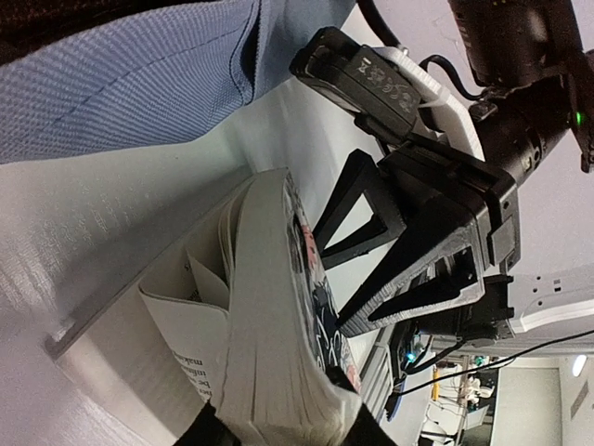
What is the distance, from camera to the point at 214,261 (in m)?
0.120

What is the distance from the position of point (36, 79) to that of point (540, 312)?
43.2cm

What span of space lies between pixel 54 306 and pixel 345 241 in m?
0.164

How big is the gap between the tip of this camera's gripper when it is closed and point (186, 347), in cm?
3.8

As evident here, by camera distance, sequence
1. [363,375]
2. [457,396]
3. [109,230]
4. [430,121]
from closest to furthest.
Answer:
[109,230], [430,121], [363,375], [457,396]

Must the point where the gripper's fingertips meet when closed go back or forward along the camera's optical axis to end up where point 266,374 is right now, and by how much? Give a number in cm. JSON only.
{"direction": "back", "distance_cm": 3.0}

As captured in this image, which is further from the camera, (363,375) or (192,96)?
(363,375)

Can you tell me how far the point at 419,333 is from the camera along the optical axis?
0.386 metres

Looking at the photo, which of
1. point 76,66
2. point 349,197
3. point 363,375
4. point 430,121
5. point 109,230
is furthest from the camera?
point 363,375

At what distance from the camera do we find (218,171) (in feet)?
0.472

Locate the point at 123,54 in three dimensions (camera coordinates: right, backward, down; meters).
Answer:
(-0.033, -0.052, -0.033)

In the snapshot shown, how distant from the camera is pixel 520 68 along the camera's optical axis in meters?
0.124

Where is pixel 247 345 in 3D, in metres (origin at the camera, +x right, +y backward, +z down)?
(-0.010, -0.071, 0.030)

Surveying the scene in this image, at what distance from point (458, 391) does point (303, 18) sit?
315.5 centimetres

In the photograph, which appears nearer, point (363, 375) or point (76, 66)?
point (76, 66)

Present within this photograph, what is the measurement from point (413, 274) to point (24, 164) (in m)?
0.150

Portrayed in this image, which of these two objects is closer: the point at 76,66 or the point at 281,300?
the point at 76,66

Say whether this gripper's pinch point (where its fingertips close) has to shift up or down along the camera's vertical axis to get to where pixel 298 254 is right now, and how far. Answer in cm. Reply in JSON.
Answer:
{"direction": "up", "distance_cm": 4.0}

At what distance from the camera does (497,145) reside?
0.141m

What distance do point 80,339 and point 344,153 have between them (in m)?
0.236

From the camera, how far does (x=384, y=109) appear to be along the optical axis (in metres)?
0.116

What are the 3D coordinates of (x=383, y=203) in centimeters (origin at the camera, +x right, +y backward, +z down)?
(5.4, -17.6, -0.8)

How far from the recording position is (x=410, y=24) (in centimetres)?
40.0

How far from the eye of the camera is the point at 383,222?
186 millimetres

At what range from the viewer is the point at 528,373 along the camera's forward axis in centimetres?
356.6

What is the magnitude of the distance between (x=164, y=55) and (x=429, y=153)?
0.133 meters

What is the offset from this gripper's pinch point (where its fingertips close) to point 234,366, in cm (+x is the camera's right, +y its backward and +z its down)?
(-1.3, 2.7, -1.8)
